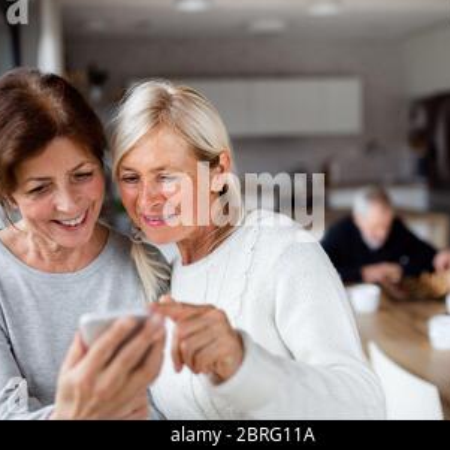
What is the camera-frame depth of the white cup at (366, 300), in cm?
155.8
